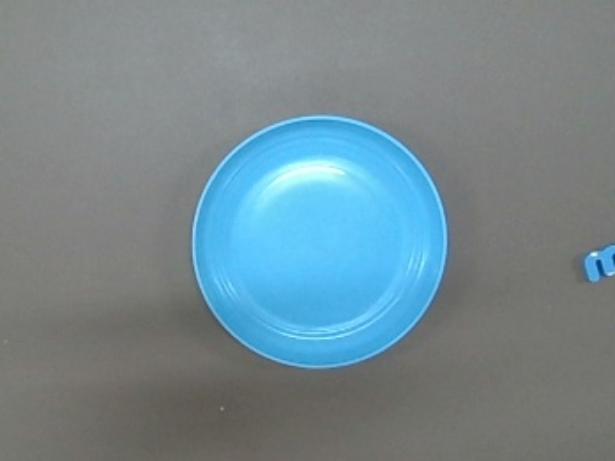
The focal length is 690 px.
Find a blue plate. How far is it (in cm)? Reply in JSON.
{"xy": [320, 228], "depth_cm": 54.7}
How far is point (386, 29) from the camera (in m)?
0.534
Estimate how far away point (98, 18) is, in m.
0.536
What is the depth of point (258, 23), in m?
0.535
